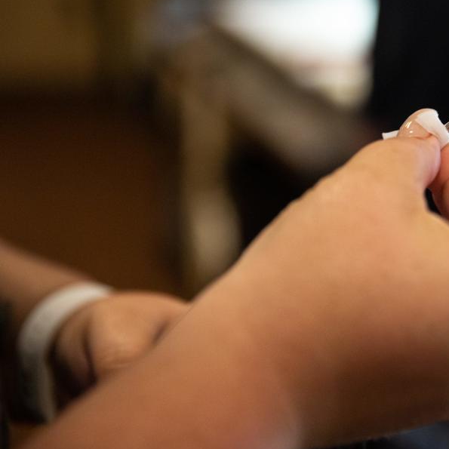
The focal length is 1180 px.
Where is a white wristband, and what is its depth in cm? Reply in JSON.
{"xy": [44, 338], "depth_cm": 54.8}
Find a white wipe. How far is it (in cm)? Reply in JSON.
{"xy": [429, 127], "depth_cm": 40.5}
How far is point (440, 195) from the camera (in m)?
0.393
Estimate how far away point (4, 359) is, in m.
0.572
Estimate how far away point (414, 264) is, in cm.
35.0
